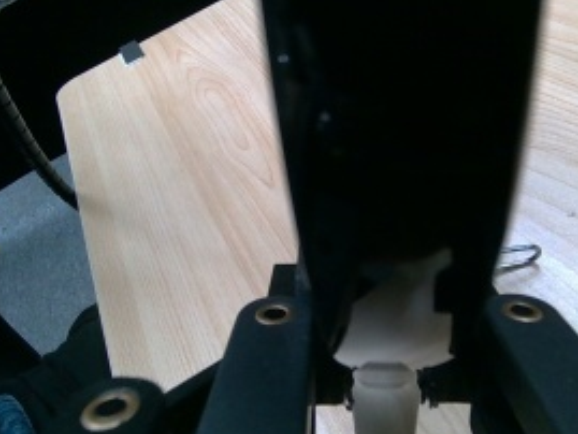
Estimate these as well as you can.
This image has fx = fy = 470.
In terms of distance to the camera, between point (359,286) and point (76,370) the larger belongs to point (76,370).
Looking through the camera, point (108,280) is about 295mm away.
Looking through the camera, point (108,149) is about 396mm away.
